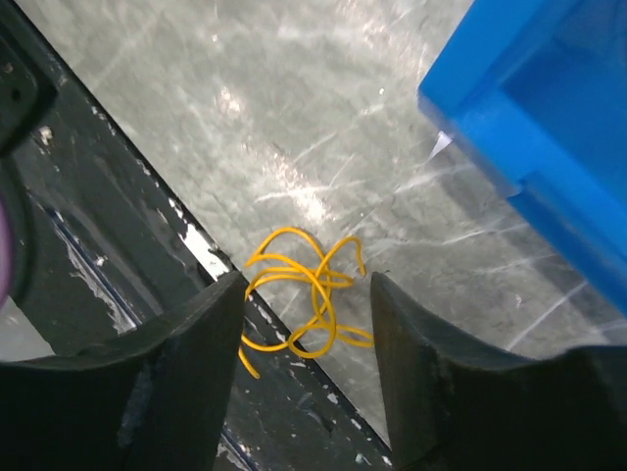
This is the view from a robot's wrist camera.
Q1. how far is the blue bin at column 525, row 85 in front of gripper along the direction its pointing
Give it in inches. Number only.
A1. 2.3

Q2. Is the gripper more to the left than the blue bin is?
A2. Yep

